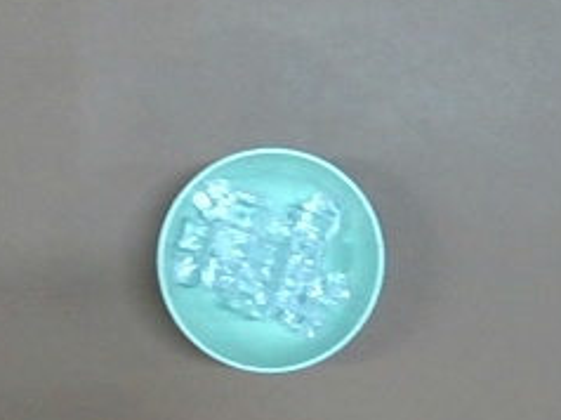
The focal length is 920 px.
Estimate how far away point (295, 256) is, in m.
0.571
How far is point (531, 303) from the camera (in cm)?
59.8
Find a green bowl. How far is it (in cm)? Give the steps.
Pixel: (276, 173)
Endpoints: (156, 260), (383, 260)
Size in pixels = 383 − 156 = 227 px
Physical size ≈ 13.7 cm
Depth = focal length × physical size / size in pixels = 920 × 13.7 / 227 = 55.5 cm
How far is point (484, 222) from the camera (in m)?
0.590
